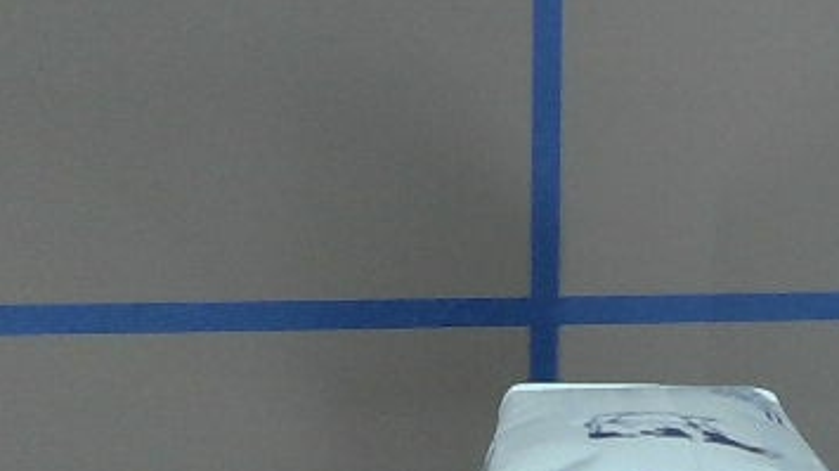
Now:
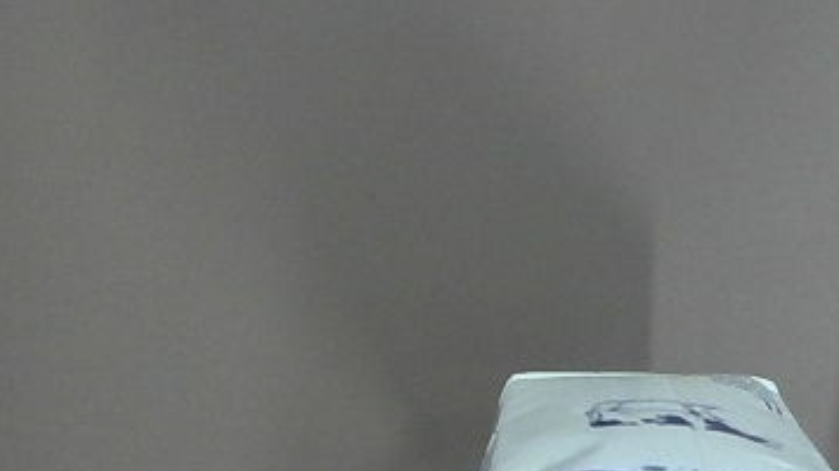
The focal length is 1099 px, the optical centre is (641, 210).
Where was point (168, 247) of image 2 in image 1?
[818, 43]
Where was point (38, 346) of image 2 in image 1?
[722, 146]
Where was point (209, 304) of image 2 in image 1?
out of view
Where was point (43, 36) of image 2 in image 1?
out of view
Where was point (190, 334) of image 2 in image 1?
out of view
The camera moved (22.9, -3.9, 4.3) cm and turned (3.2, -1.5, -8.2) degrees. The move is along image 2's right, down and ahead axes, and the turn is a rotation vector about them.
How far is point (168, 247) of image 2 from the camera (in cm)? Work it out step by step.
Match in image 1: (818, 43)
Lens distortion: small
With the camera's turn undone = (818, 43) rotated by (-3.2, 1.5, 8.2) degrees = (864, 133)
Shift in x = 864 - 168 = 696 px
Pixels from centre = 864 - 641 = 223 px
Depth = (focal length × move right - pixels from centre × move ahead) / shift = (1099 × 22.9 - 223 × 4.3) / 696 = (25167.1 - 958.9) / 696 = 24208.2 / 696 = 34.8 cm
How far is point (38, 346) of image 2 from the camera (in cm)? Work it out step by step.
Match in image 1: (722, 146)
Lens distortion: small
With the camera's turn undone = (722, 146) rotated by (-3.2, 1.5, 8.2) degrees = (755, 221)
Shift in x = 755 - 38 = 717 px
Pixels from centre = 755 - 641 = 114 px
Depth = (focal length × move right - pixels from centre × move ahead) / shift = (1099 × 22.9 - 114 × 4.3) / 717 = (25167.1 - 490.2) / 717 = 24676.9 / 717 = 34.4 cm
